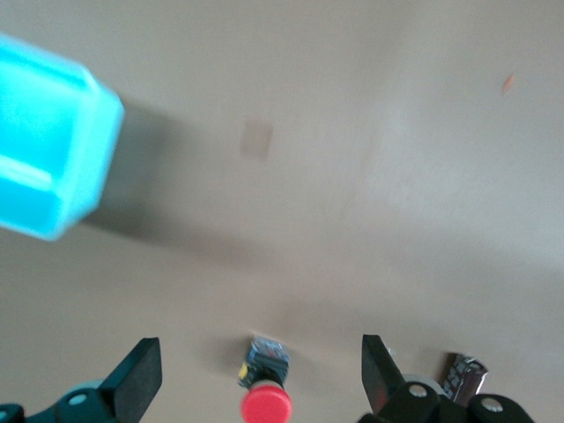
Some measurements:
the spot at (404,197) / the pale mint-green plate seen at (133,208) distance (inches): Not found.
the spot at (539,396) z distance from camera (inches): 14.6
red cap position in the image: (266,404)
